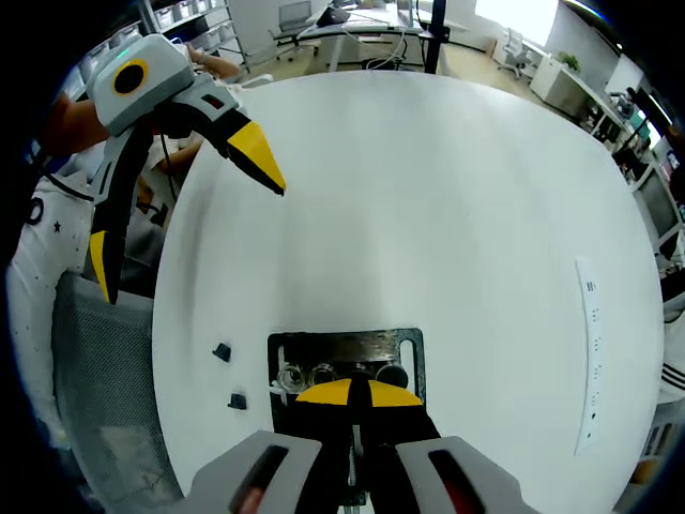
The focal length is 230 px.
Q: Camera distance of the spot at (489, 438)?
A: 15.5 centimeters
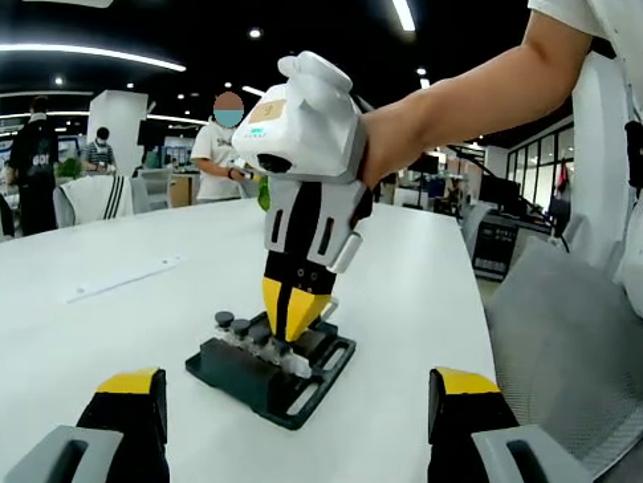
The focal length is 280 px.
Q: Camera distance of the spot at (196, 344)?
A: 29.0 centimeters
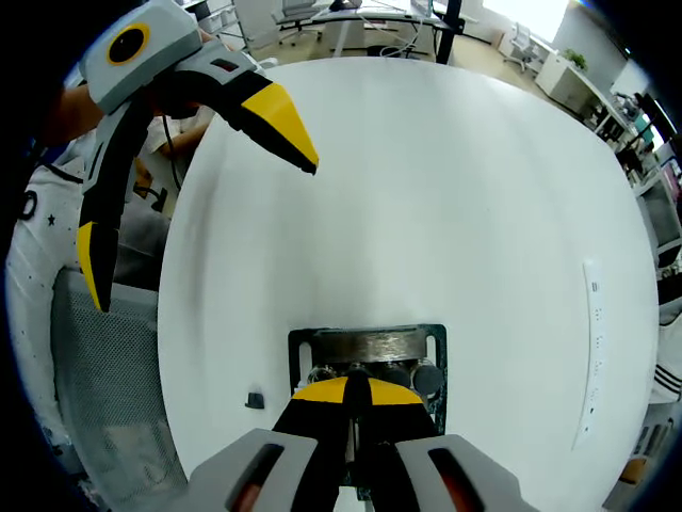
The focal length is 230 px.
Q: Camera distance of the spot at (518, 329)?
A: 18.4 centimeters
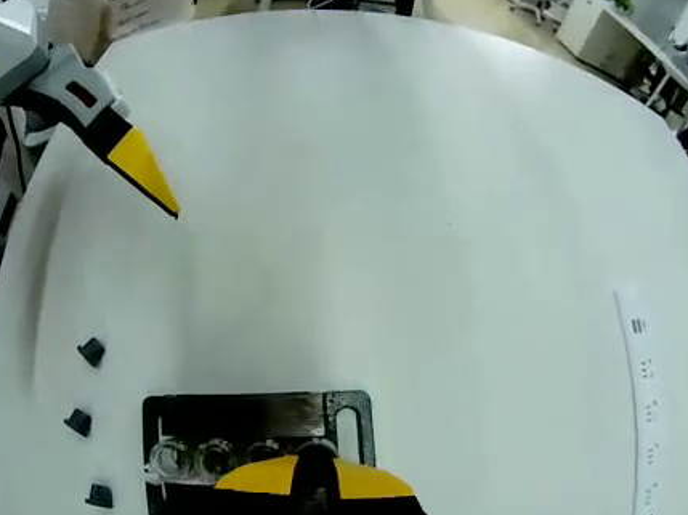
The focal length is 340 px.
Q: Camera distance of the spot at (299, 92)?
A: 30.7 centimeters
